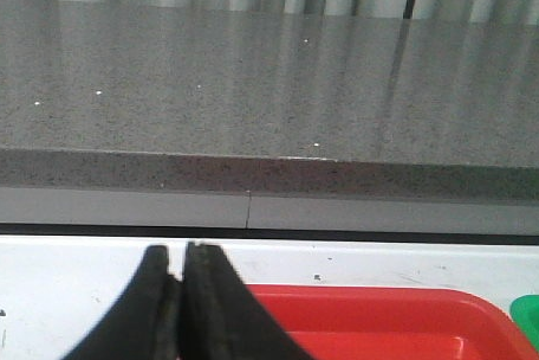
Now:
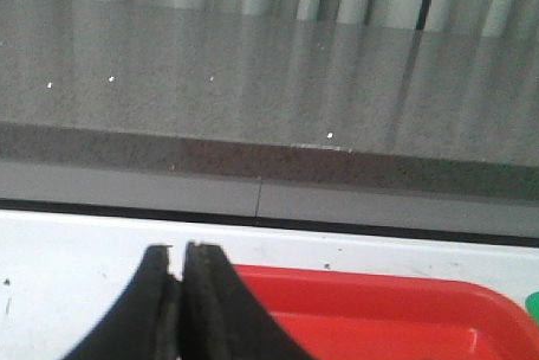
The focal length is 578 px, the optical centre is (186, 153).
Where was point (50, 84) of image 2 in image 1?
[38, 103]
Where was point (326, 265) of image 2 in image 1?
[316, 276]
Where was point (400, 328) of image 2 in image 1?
[389, 339]
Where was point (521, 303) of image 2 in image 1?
[506, 309]
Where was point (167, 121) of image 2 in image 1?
[154, 138]
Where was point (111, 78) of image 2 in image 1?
[99, 92]
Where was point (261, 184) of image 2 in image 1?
[251, 196]
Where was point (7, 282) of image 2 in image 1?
[2, 313]
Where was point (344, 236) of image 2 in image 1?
[334, 243]
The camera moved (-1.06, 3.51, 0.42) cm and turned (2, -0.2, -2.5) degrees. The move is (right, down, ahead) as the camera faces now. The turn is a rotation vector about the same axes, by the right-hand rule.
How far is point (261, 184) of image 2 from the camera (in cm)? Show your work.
Same point in image 1: (251, 196)
Lens distortion: small
Without the rotation = (251, 196) rotated by (-2, 0.2, 2.5) degrees = (251, 219)
Disparity in y = 219 - 184 = 35 px
Pixels from centre = 219 - 153 = 66 px
Depth = (focal length * move down - pixels from centre * move ahead) / disparity = (578 * 3.51 - 66 * 0.42) / 35 = (2028.78 - 27.72) / 35 = 2001.06 / 35 = 57.2 cm
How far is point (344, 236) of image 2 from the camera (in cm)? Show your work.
Same point in image 1: (334, 243)
Lens distortion: small
Without the rotation = (334, 243) rotated by (-2, 0.2, 2.5) degrees = (333, 270)
Disparity in y = 270 - 236 = 34 px
Pixels from centre = 270 - 153 = 117 px
Depth = (focal length * move down - pixels from centre * move ahead) / disparity = (578 * 3.51 - 117 * 0.42) / 34 = (2028.78 - 49.14) / 34 = 1979.64 / 34 = 58.2 cm
